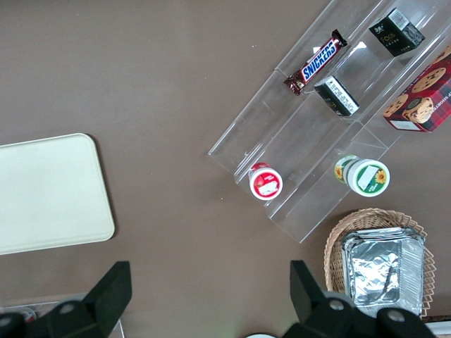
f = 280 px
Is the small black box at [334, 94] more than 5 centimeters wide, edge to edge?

no

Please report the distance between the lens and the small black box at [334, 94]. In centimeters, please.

42.6 centimeters

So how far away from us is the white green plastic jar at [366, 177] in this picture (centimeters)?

39.0 centimeters

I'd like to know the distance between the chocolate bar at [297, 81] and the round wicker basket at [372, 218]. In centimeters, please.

35.8 centimeters

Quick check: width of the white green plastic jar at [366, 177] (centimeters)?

5.0 centimeters

